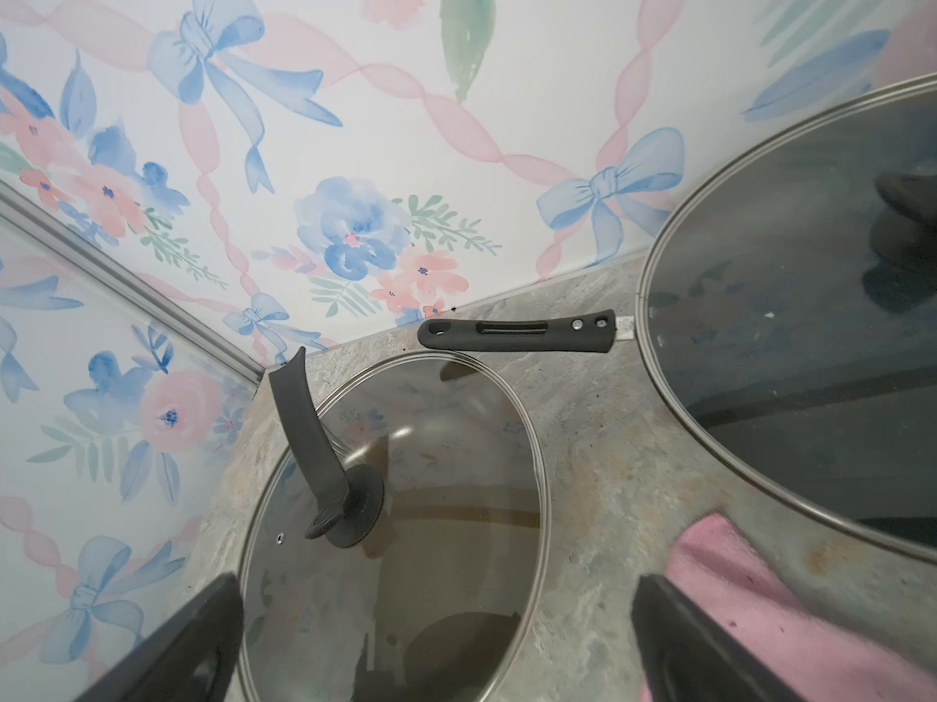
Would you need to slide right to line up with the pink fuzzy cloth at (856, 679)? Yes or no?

yes

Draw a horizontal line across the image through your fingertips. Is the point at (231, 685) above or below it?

below

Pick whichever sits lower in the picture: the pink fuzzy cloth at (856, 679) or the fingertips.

the pink fuzzy cloth at (856, 679)

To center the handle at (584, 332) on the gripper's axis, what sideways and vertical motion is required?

right by 11.4 cm, down by 4.4 cm

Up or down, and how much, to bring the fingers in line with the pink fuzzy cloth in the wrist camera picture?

down by 15.8 cm

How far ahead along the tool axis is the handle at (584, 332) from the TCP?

26.1 cm

